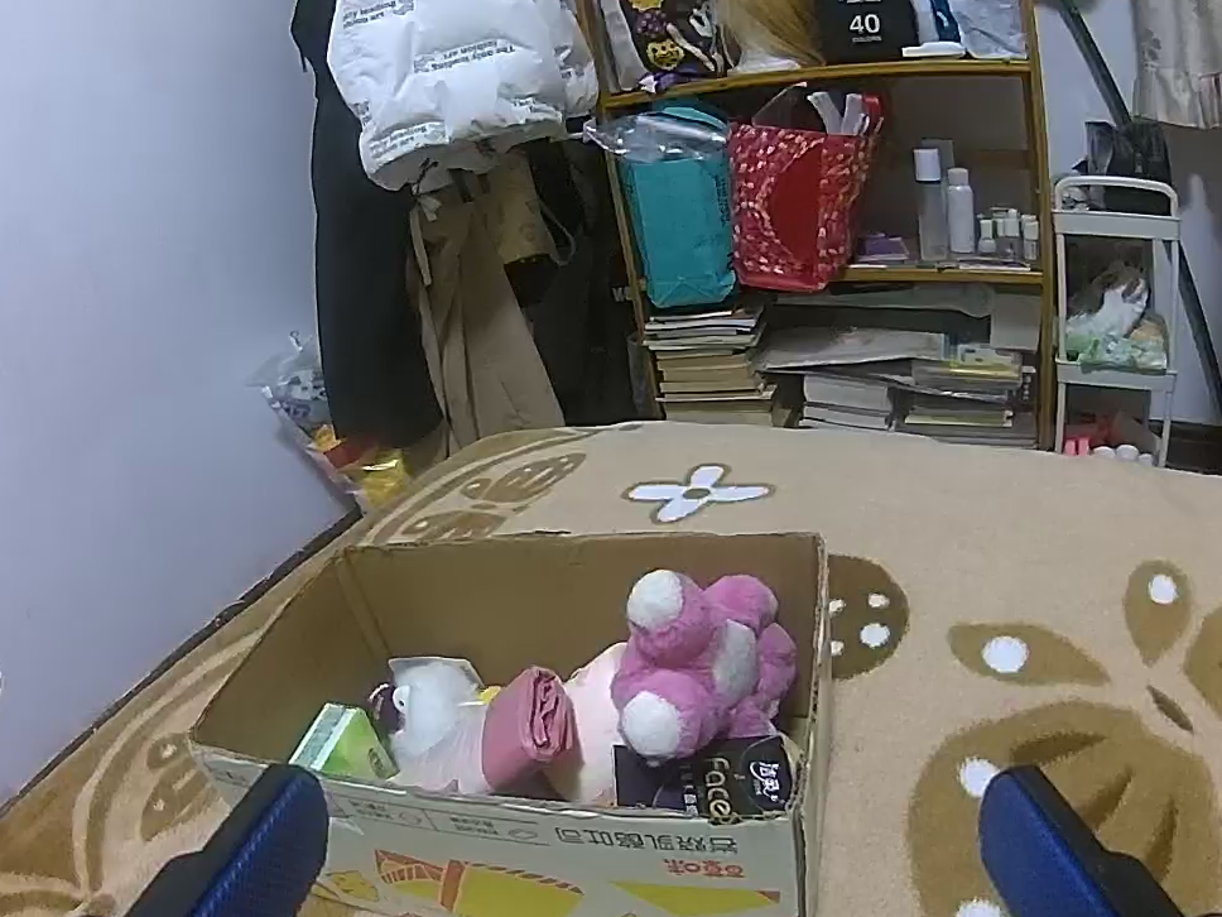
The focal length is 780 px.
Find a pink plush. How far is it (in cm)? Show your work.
Location: (708, 663)
Edges: (699, 750), (709, 584)
Apparent size = sqrt((709 - 699)^2 + (750 - 584)^2) = 166 px
Physical size ≈ 5.6 cm
Depth = focal length * physical size / apparent size = 780 * 5.6 / 166 = 26.3 cm
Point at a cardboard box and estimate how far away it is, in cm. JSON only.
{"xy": [653, 886], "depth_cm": 23.7}
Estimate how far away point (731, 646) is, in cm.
28.0
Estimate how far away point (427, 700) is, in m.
0.367
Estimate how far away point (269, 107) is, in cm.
113.4
